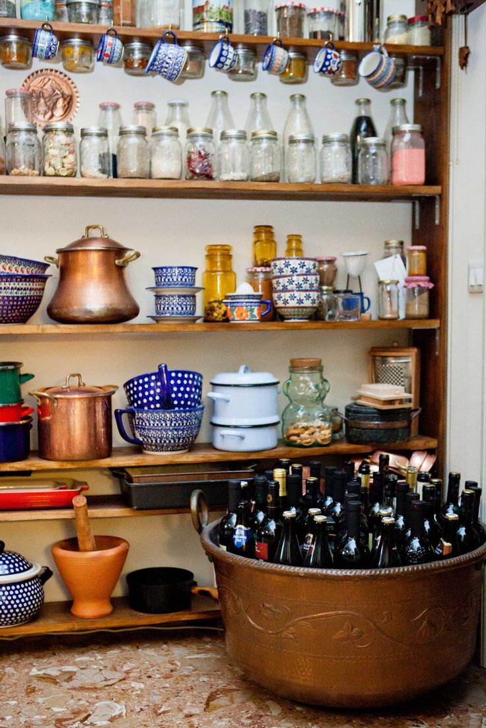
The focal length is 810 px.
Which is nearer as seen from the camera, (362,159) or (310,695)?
(310,695)

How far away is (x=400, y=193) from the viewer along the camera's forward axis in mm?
2637

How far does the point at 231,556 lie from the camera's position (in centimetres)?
209

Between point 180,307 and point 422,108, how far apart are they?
1.11m

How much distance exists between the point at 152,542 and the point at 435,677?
3.70 ft

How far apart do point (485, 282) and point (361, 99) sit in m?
0.80

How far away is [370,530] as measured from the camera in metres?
2.22

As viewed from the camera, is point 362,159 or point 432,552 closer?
point 432,552

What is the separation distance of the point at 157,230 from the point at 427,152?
0.96m

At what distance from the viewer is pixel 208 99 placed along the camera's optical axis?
9.02 ft

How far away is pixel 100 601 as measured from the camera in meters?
2.56

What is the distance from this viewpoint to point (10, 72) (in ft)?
8.50

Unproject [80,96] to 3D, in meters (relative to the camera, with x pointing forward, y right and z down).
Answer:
(2.67, -0.53, -0.88)

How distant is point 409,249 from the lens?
9.01 feet

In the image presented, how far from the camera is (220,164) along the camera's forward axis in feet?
8.44

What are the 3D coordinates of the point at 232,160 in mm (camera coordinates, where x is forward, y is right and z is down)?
(2555, -32, -643)

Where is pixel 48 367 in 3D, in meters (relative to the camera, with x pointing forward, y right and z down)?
(2.72, -0.65, 0.01)

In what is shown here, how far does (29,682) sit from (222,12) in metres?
2.09

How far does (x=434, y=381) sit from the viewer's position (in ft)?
9.02

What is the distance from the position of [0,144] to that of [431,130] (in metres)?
1.41

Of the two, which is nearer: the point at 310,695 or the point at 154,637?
the point at 310,695
